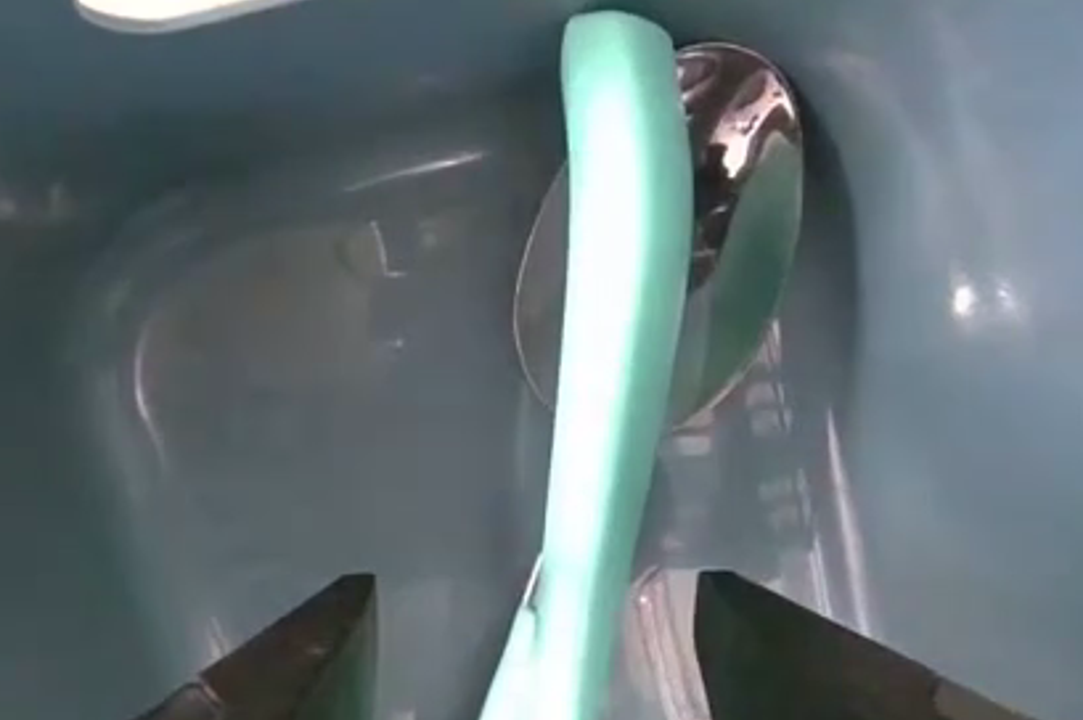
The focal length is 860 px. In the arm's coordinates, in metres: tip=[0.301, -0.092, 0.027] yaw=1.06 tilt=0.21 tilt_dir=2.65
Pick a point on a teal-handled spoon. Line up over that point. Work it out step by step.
Teal-handled spoon: pixel (607, 435)
Where the gripper would land: (544, 609)
Error right in the image ≈ 0.007 m
Error up in the image ≈ 0.023 m
Image right, in the arm's axes = (cos(yaw), sin(yaw)) = (cos(1.06), sin(1.06)) = (0.489, 0.872)
Image up, in the arm's axes = (-sin(yaw), cos(yaw)) = (-0.872, 0.489)
Move = error right × image right + error up × image up = 0.007 × (0.489, 0.872) + 0.023 × (-0.872, 0.489) = (-0.017, 0.017) m
New position = tip + move = (0.301, -0.092) + (-0.017, 0.017) = (0.284, -0.075) m
Length of the move = √((-0.017)² + 0.017²) = 0.024 m
Lined up before moving (within 0.02 m)? 0.024 ≥ 0.02, so no
